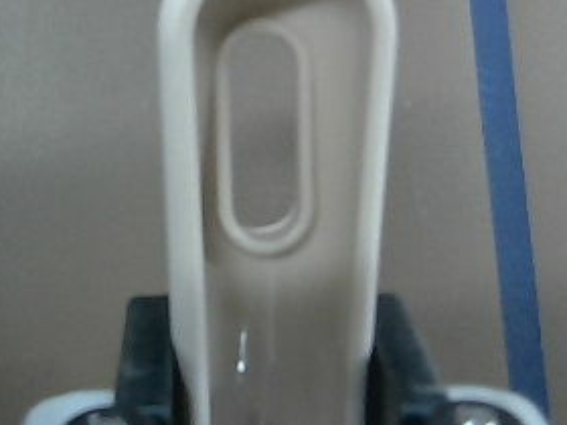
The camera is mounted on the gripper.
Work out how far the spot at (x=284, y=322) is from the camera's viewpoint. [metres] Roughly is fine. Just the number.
0.16

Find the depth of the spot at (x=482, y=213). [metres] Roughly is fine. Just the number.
0.24

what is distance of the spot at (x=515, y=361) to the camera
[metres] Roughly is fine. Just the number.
0.25

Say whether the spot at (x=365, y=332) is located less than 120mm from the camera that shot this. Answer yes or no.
no

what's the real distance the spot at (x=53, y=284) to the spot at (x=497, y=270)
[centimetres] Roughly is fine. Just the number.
11

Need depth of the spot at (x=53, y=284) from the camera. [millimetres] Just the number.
223

